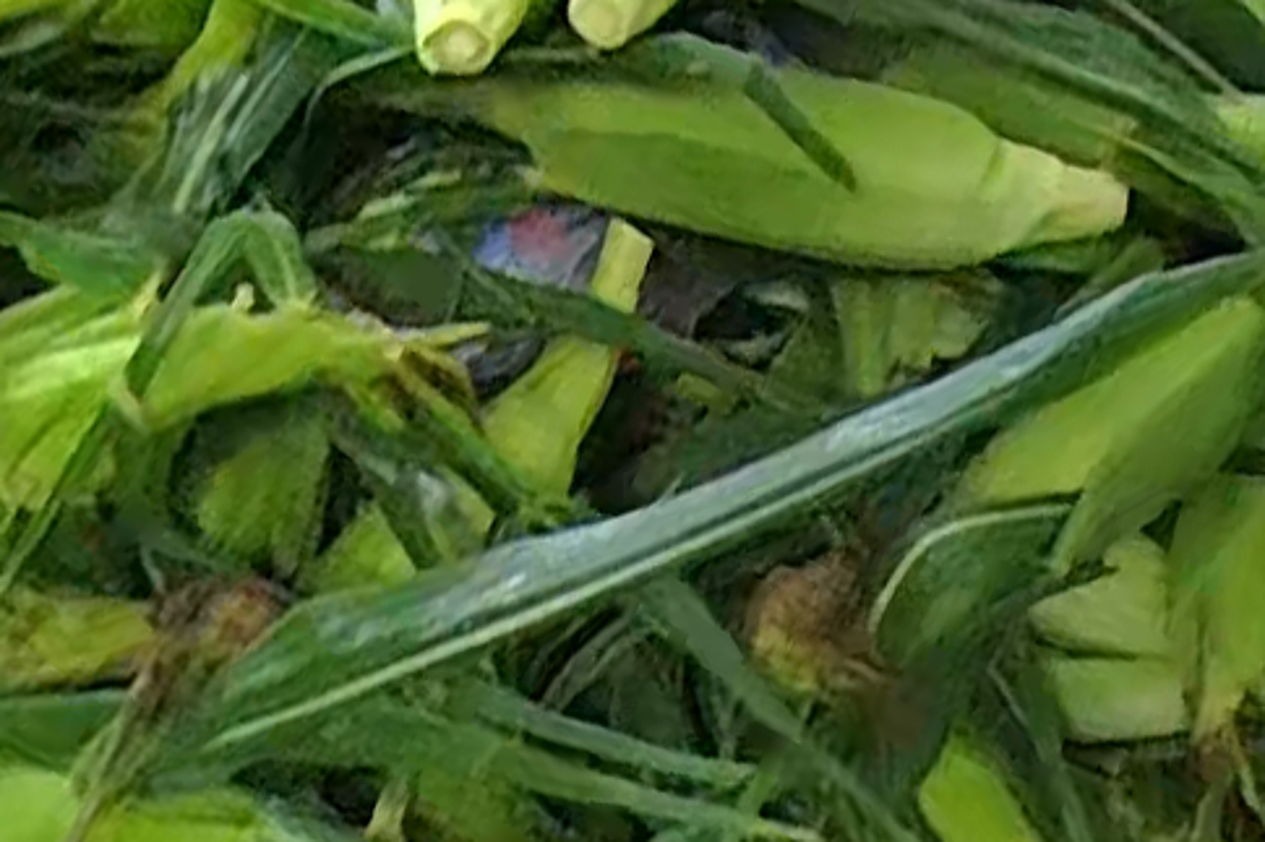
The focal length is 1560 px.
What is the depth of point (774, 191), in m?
0.545
